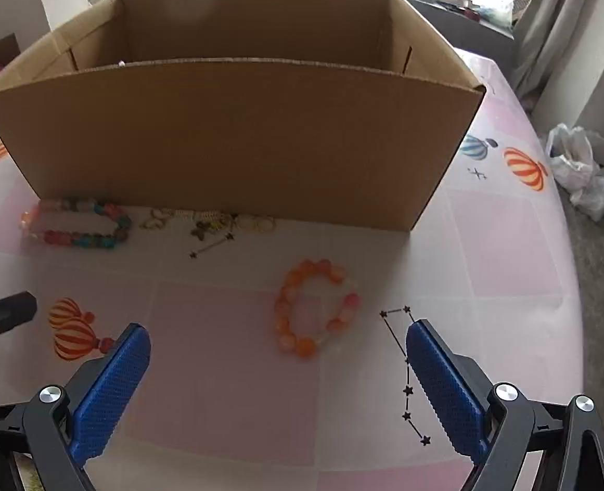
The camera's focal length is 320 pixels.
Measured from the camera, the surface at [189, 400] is 13.2 centimeters away.
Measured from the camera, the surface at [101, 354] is 13.8 centimeters away.
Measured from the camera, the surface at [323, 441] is 12.8 centimeters away.
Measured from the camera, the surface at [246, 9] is 23.2 centimeters away.
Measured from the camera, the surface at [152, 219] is 18.6 centimeters away.
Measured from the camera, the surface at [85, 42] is 18.2 centimeters away.
